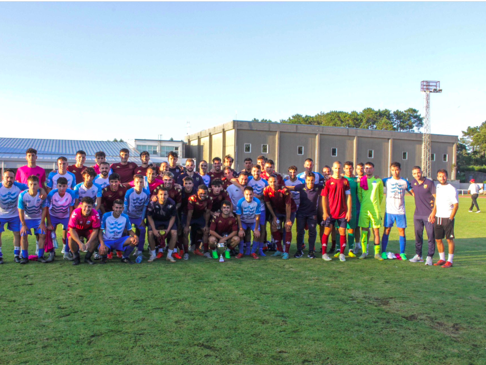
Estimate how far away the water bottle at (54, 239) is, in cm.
807.8
